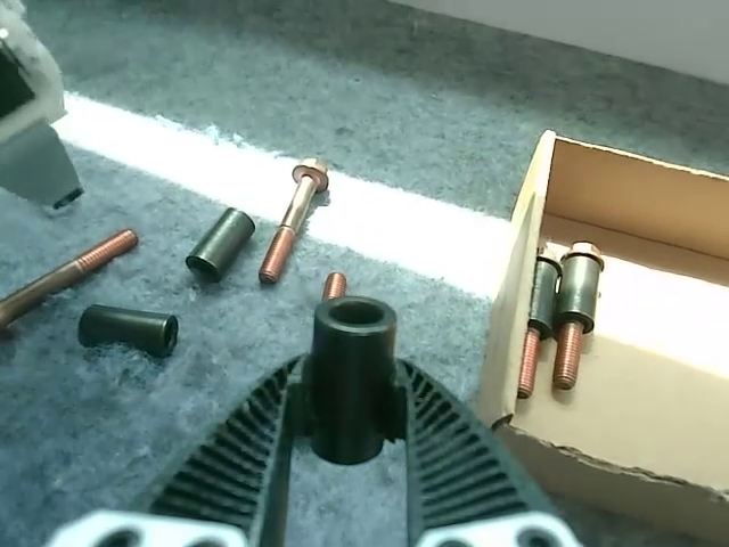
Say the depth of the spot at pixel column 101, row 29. around 35.5 cm
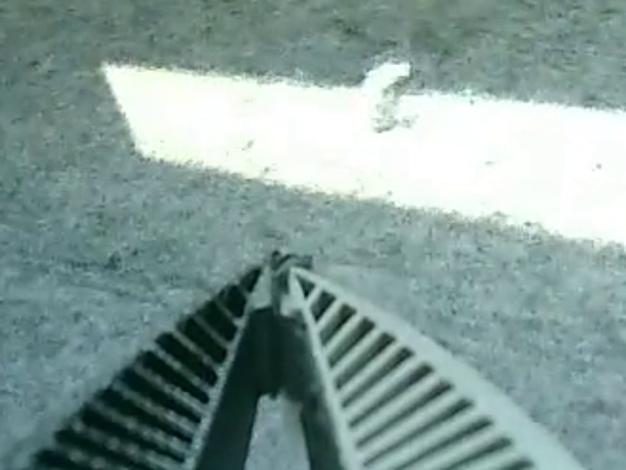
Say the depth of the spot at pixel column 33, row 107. around 28.8 cm
